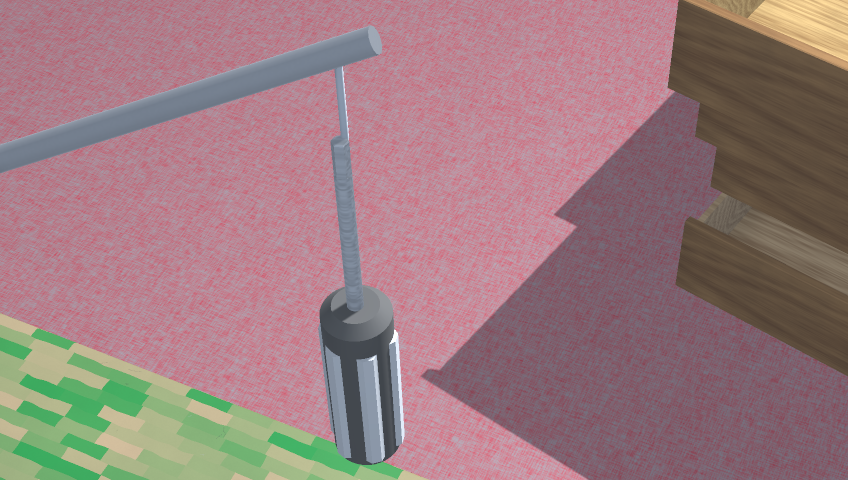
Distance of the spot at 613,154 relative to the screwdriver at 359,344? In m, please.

1.92

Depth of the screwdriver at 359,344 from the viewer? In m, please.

0.36

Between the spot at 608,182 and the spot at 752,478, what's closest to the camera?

spot at 752,478

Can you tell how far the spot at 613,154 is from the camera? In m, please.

2.25

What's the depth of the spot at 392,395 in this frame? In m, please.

0.38

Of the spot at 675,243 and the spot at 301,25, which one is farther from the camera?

spot at 301,25

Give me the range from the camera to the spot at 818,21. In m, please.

1.61

